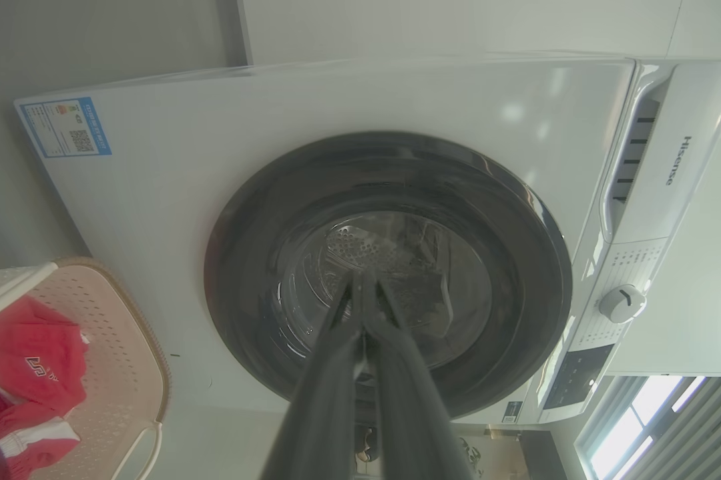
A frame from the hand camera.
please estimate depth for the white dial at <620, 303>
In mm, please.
440 mm.
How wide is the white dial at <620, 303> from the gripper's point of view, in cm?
5.5 cm.
